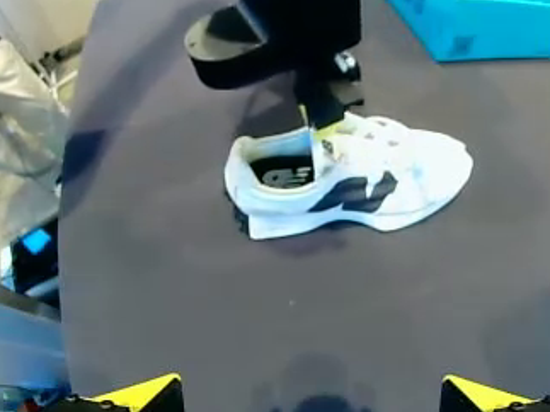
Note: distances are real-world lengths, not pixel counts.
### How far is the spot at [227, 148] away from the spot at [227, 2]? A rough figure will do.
around 40 centimetres

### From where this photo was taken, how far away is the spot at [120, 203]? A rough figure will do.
around 47 centimetres

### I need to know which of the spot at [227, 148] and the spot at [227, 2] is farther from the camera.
the spot at [227, 2]

